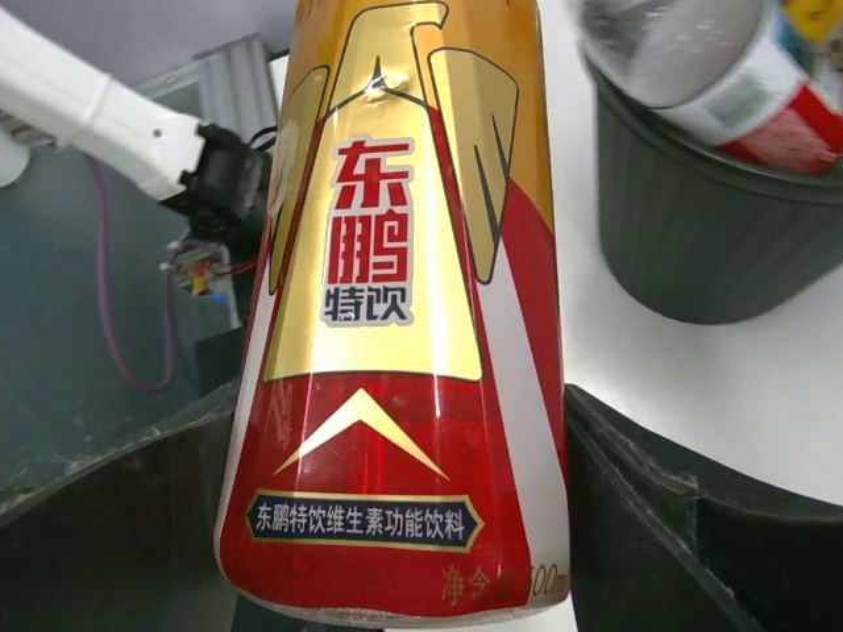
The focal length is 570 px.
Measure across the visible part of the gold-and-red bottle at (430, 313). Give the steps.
True size ~ 5.6 cm
Endpoints: (253, 313), (557, 313)
Size in pixels = 557 - 253 = 304 px
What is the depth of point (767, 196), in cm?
25.6
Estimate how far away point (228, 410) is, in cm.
11.3
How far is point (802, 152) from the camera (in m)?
0.267
